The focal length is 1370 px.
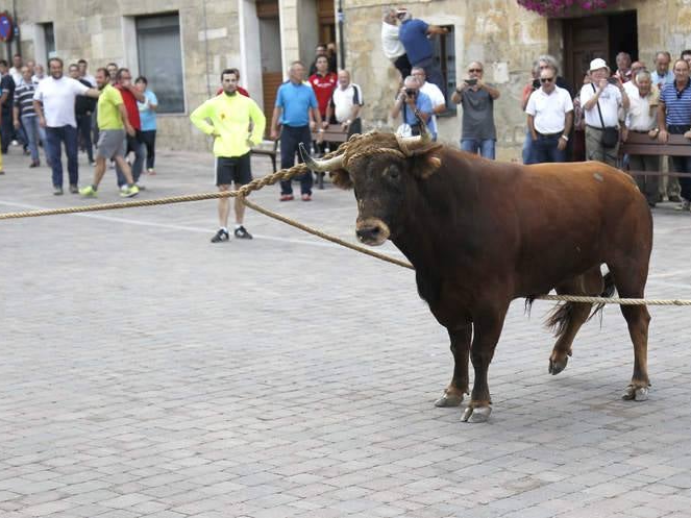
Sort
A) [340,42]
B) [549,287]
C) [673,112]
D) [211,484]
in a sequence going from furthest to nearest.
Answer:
1. [340,42]
2. [673,112]
3. [549,287]
4. [211,484]

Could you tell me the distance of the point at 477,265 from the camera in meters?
7.25

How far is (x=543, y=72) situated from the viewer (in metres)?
16.5

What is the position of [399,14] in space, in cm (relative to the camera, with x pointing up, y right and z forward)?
(367, 81, 2050)

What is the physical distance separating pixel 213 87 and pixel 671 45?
11.6 meters

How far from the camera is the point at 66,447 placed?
22.9 feet

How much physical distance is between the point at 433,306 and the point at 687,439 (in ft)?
5.11

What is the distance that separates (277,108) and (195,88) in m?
9.95

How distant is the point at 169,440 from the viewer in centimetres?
707

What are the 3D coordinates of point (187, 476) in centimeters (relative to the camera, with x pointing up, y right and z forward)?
(-102, -74, 639)

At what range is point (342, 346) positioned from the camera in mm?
9362

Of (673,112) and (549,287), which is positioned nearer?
(549,287)

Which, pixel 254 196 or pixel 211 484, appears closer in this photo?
pixel 211 484

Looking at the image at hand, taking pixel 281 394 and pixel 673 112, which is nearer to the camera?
pixel 281 394

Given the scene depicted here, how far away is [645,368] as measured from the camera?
301 inches

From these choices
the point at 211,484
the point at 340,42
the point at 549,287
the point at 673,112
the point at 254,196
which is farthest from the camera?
the point at 340,42

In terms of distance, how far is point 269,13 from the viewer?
26.9 m

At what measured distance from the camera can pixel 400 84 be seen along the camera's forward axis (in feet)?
74.6

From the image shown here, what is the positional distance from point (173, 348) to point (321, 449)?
2914 millimetres

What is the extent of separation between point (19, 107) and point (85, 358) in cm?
1980

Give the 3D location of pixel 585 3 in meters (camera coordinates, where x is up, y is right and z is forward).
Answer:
(3.72, 3.49, 19.86)

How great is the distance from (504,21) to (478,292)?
48.8ft

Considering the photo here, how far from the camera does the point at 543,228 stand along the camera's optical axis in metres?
7.46
